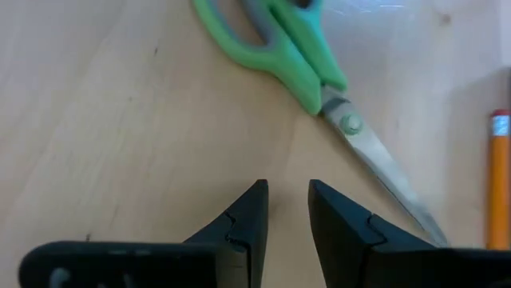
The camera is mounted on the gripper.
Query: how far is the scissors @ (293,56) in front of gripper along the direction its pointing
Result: 35 mm
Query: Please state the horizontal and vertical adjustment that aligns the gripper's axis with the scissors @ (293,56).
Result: 7 mm right and 54 mm up
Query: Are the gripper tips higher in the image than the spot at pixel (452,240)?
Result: yes
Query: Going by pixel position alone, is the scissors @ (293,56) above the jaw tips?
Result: yes
